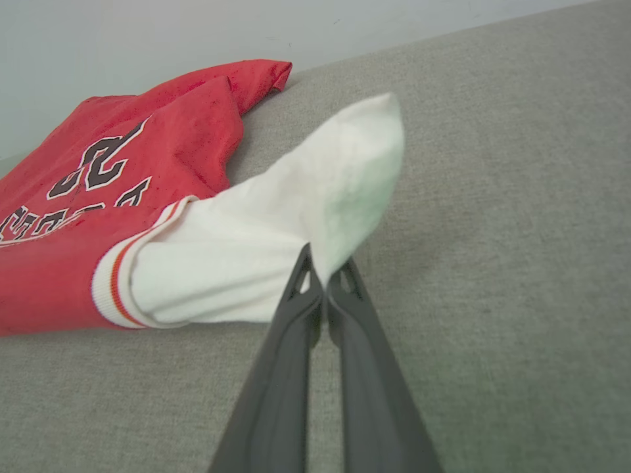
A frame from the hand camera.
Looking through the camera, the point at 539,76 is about 20.1 cm away.
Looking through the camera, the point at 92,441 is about 14.0 cm away.
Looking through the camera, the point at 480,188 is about 15.9 cm away.
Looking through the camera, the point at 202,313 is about 13.6 cm away.
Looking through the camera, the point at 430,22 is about 40.5 cm away.
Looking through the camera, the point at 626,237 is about 12.7 cm away.
